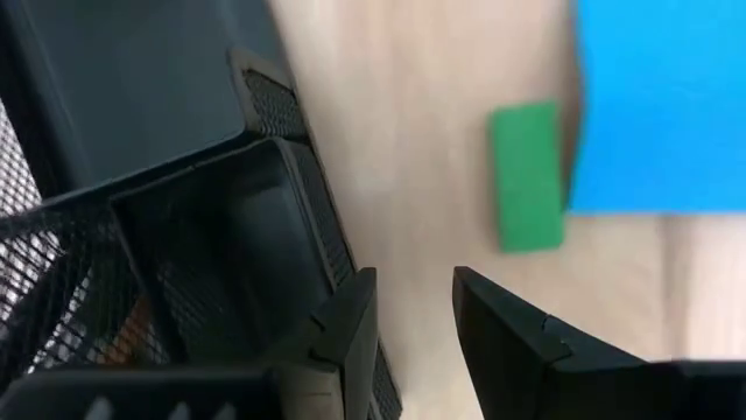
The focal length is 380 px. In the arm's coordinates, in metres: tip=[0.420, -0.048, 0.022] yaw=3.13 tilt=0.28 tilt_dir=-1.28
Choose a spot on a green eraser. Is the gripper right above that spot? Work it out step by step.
Green eraser: at (521, 124)
Where the gripper would land: (410, 263)
Gap right in the image: about 0.034 m
Gap up in the image: about 0.046 m
Image right, in the arm's axes = (cos(yaw), sin(yaw)) = (cos(3.13), sin(3.13)) = (-1.000, 0.012)
Image up, in the arm's axes = (-sin(yaw), cos(yaw)) = (-0.012, -1.000)
Move = gap right * image right + gap up * image up = 0.034 * (-1.000, 0.012) + 0.046 * (-0.012, -1.000) = (-0.035, -0.046) m
Goal = tip + move = (0.420, -0.048) + (-0.035, -0.046) = (0.385, -0.094) m
Distance to move = sqrt((-0.035)^2 + (-0.046)^2) = 0.058 m
Lined up (within 0.02 m)? 0.058 >= 0.02, so no
